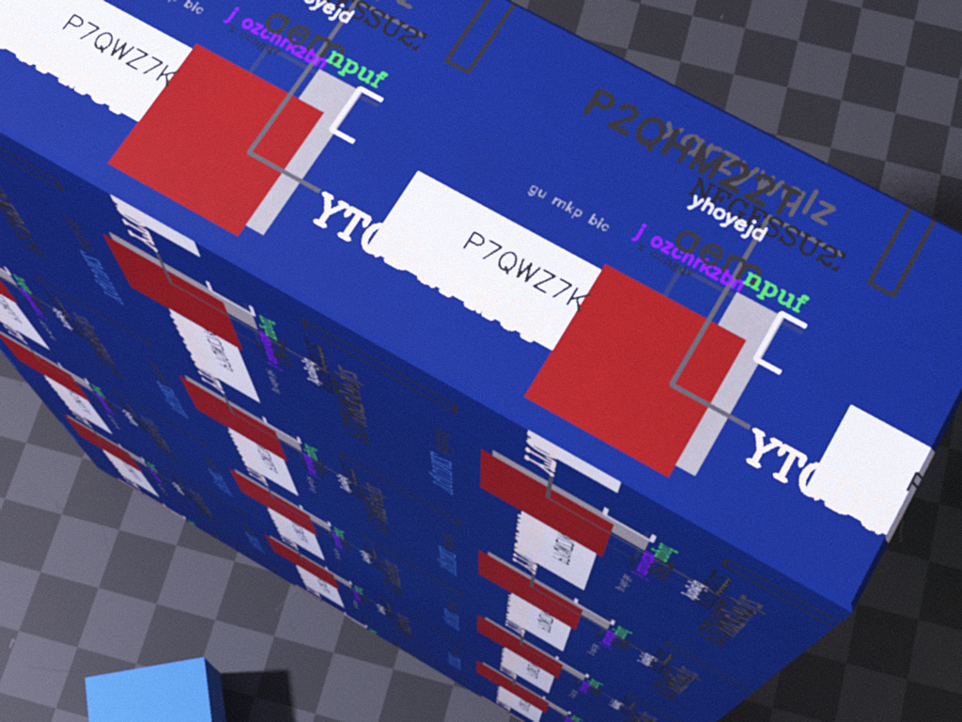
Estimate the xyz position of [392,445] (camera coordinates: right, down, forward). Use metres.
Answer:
(-0.014, 0.013, 0.251)

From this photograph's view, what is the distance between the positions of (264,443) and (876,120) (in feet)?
0.99

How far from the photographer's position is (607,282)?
0.686ft

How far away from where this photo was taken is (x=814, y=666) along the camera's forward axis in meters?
0.47

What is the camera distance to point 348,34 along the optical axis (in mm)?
221

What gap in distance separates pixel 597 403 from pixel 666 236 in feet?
0.08

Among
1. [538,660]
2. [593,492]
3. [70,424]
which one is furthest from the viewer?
[70,424]

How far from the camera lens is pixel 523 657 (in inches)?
14.30

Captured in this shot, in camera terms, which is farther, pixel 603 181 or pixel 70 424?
pixel 70 424

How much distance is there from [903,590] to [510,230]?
310 millimetres

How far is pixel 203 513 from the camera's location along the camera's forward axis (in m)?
0.45

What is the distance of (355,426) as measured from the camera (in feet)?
0.83

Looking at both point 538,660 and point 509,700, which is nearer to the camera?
point 538,660

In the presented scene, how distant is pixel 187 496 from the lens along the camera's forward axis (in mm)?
438

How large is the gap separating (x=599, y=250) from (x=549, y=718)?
24.6cm

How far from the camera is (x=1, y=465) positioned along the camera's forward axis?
494mm

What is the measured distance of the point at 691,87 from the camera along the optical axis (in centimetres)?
53.9

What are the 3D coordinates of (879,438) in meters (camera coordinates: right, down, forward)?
(0.051, 0.010, 0.202)

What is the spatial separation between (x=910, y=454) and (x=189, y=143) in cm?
10.4

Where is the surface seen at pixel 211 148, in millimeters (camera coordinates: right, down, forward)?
(-36, -29, 215)

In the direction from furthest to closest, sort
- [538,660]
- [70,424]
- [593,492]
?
[70,424] → [538,660] → [593,492]

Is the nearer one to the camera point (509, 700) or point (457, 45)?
point (457, 45)

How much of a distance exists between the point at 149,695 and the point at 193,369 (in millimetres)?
185
